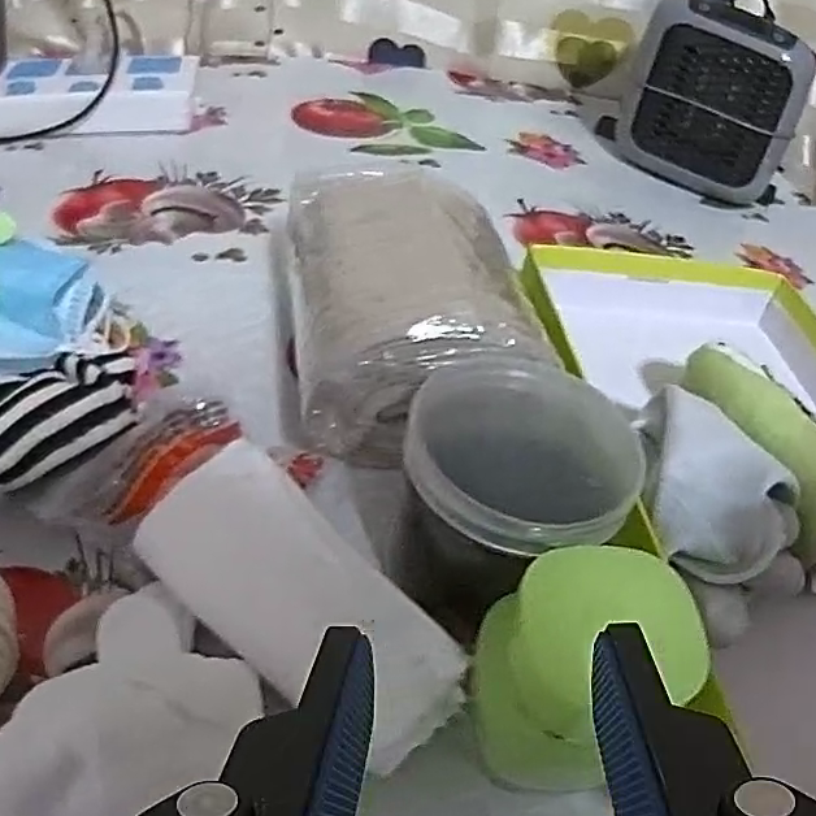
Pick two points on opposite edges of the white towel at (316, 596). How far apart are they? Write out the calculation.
Physical span: about 4.3 cm
Opposite edges: (250, 663), (358, 555)
Apparent span = sqrt((358 - 250)^2 + (663 - 555)^2) = 153 px
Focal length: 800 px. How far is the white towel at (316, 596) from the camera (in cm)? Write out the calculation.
Depth = focal length * physical span / apparent span = 800 * 4.3 / 153 = 22.5 cm
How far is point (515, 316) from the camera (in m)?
0.269
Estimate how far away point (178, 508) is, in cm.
22.4
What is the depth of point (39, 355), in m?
0.256
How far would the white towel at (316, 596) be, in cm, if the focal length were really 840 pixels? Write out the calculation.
Depth = focal length * physical span / apparent span = 840 * 4.3 / 153 = 23.6 cm
